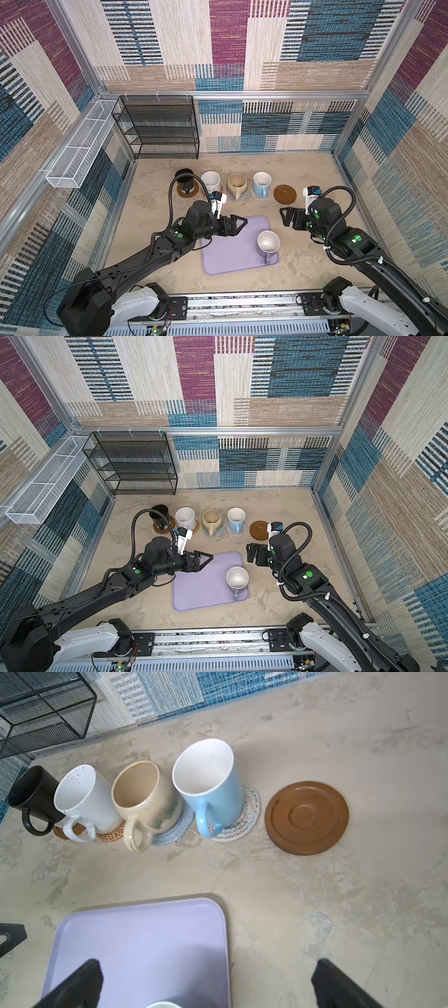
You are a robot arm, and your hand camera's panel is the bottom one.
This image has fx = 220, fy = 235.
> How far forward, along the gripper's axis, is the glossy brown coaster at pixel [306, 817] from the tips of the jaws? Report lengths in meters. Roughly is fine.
0.24 m
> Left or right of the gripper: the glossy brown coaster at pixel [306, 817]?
right
